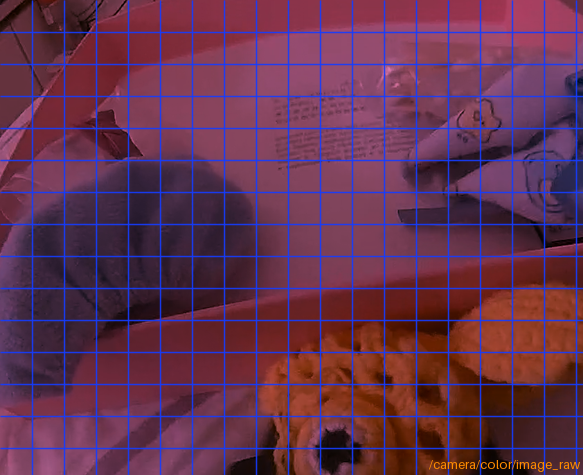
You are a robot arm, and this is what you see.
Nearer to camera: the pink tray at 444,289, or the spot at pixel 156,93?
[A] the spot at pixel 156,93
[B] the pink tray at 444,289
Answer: [B] the pink tray at 444,289
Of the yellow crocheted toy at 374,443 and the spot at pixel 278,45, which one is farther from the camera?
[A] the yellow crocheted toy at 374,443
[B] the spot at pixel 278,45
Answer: [B] the spot at pixel 278,45
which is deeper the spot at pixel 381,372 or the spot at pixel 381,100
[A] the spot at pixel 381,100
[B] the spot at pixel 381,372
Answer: [A] the spot at pixel 381,100
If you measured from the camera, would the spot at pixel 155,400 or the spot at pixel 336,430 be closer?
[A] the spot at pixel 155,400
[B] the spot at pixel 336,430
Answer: [B] the spot at pixel 336,430
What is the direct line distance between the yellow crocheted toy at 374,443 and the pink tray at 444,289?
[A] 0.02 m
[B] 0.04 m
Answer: [B] 0.04 m
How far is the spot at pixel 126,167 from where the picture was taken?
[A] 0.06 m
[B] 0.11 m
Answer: [B] 0.11 m
